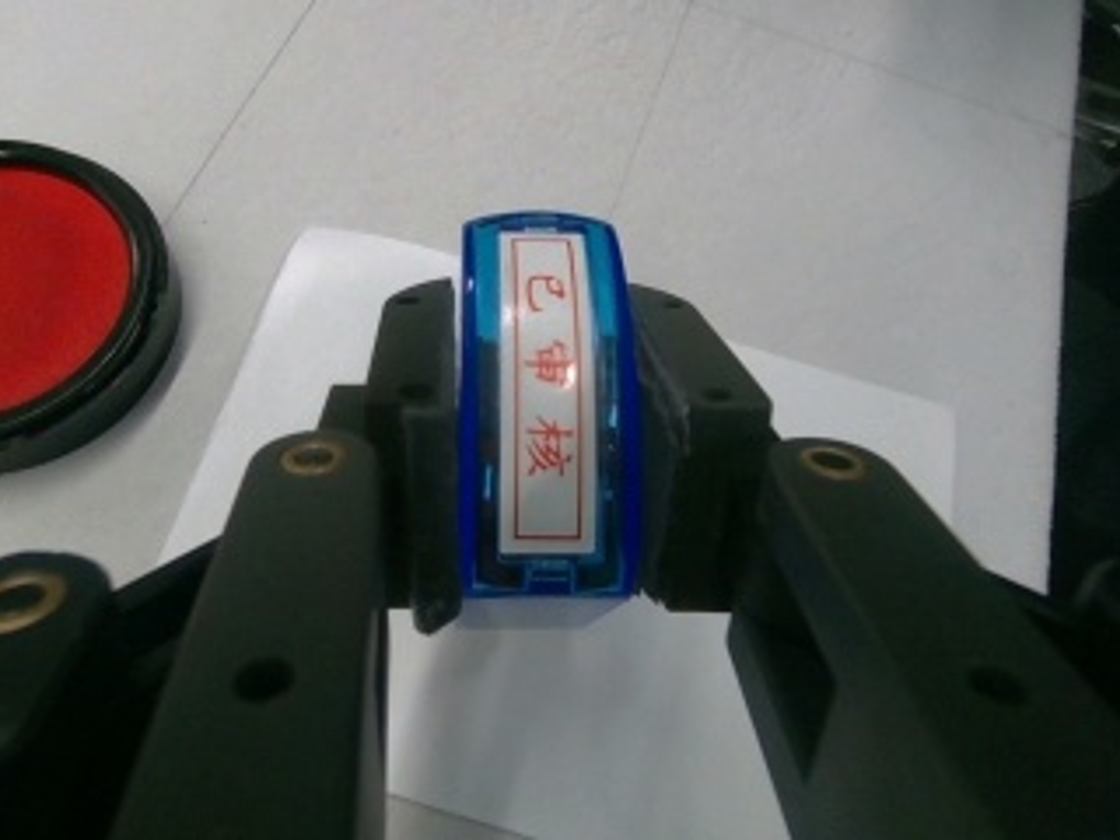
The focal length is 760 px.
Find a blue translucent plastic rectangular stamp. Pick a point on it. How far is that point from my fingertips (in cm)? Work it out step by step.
Where the fingertips would meet: at (513, 387), depth ≈ 10.8 cm
Blue translucent plastic rectangular stamp: at (547, 390), depth ≈ 9.5 cm
Ahead = object depth - fingertip depth = 9.5 - 10.8 = -1.3 cm
Right of the fingertips ≈ 0.4 cm
Down from the fingertips ≈ 0.1 cm
Distance = √(ahead² + right² + down²) = √((-1.3)² + 0.4² + 0.1²) = 1.4 cm
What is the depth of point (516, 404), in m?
0.095
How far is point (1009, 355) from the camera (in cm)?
17.2
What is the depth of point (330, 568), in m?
0.064
